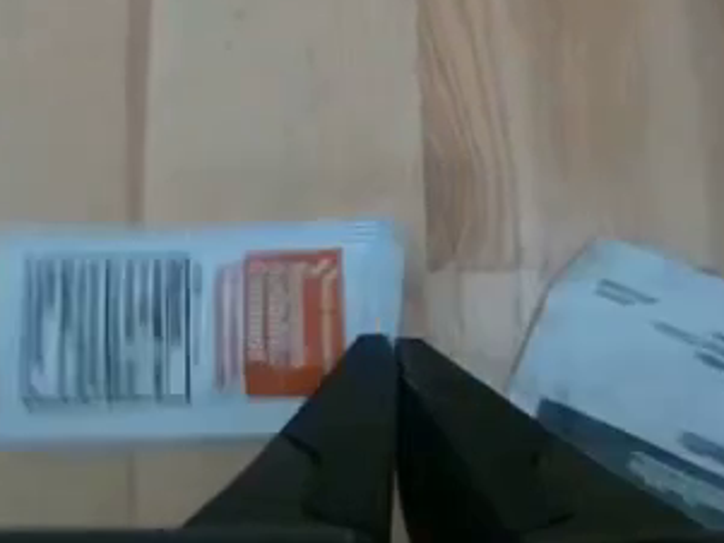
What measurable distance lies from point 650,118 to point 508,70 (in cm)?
2.3

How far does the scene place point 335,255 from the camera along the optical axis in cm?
11.5

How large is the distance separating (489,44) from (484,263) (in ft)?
0.12

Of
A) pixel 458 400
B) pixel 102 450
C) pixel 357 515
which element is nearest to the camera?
pixel 357 515

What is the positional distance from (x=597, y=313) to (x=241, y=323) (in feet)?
0.17

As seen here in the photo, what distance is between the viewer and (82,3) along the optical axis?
0.12 metres

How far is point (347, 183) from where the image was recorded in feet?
0.39

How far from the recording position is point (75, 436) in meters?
0.11

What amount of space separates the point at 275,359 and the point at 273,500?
5.0cm

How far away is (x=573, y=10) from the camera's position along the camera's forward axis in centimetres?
12.4

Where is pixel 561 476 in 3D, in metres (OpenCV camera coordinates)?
(0.017, 0.017, 0.068)

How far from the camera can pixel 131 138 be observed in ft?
0.39

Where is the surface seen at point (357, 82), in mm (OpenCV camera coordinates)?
(-1, -29, 121)

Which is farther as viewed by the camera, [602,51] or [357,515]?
[602,51]

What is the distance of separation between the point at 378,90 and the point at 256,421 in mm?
53

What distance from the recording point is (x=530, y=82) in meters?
0.12

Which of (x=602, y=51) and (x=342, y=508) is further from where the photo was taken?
(x=602, y=51)

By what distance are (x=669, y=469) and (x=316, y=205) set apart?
6.2 cm

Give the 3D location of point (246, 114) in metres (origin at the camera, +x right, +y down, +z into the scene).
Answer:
(-0.018, -0.024, 0.119)

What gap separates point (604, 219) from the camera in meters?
0.12

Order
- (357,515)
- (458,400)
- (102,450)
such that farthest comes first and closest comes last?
1. (102,450)
2. (458,400)
3. (357,515)

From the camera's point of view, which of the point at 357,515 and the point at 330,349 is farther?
the point at 330,349

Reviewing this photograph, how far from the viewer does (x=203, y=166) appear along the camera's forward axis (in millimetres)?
117
